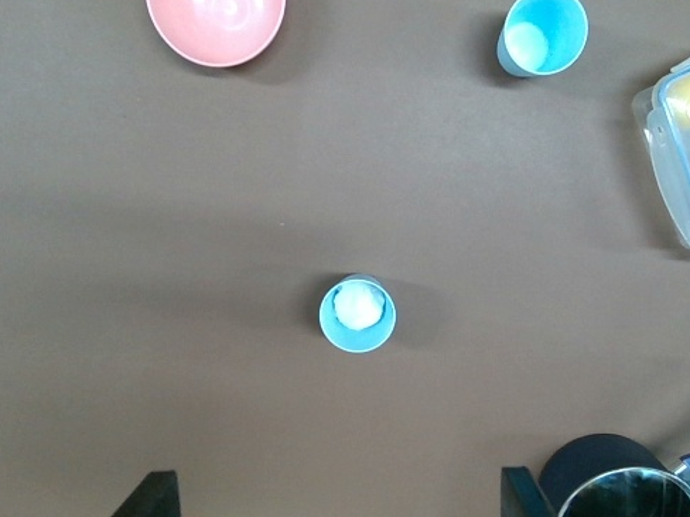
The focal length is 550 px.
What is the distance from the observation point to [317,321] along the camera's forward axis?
0.639m

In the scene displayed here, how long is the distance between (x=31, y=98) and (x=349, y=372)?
18.29 inches

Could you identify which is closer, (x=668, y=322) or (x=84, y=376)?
(x=668, y=322)

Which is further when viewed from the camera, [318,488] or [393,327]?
[318,488]

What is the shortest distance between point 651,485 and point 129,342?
0.622 meters

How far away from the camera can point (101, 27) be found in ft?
1.966

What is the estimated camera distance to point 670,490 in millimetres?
573

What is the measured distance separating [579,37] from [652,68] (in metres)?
0.121

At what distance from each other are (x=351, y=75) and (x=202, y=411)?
1.405 ft

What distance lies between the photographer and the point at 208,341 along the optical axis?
651mm

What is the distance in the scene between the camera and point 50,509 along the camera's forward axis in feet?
2.309

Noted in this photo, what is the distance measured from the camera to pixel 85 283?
0.648 meters

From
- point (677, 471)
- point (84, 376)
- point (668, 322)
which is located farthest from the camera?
point (84, 376)

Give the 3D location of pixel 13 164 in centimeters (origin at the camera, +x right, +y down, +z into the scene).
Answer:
(-36.7, -10.4, 62.9)

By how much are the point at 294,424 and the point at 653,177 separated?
1.652ft

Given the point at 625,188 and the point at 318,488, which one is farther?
the point at 318,488

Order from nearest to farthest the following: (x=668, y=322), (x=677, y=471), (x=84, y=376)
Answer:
(x=677, y=471) → (x=668, y=322) → (x=84, y=376)

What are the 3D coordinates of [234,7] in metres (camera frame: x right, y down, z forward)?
(-0.114, -0.258, 0.577)

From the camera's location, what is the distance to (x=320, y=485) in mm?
675

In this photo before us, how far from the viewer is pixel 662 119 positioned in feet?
1.685

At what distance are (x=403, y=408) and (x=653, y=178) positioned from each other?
38.9 centimetres

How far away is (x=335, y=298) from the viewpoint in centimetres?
61.1

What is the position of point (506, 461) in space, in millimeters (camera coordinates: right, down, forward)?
(200, 251, 655)
